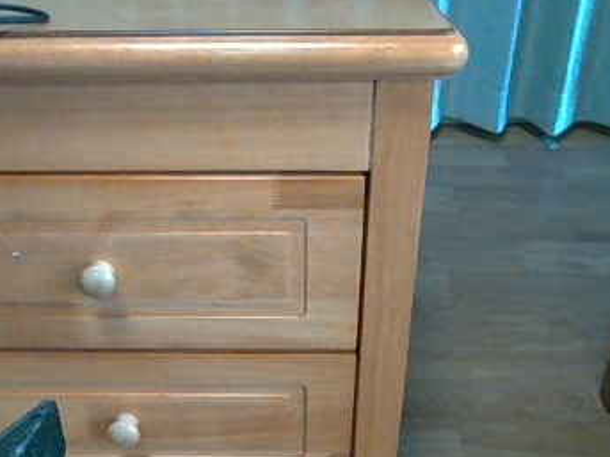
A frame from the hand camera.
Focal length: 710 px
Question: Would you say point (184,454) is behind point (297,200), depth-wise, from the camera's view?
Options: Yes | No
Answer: Yes

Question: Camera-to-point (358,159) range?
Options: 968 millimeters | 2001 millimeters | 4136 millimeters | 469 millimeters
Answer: 469 millimeters

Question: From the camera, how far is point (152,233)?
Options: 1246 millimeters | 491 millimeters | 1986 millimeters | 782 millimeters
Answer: 491 millimeters

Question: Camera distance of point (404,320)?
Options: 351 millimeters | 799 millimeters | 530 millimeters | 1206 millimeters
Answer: 530 millimeters

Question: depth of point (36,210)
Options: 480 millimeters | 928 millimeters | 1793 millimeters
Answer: 480 millimeters

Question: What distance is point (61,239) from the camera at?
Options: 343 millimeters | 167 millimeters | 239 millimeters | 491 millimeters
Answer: 491 millimeters

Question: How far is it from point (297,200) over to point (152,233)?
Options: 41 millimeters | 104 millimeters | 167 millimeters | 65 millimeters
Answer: 104 millimeters

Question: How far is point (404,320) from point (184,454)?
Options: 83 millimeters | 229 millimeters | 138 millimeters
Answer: 229 millimeters

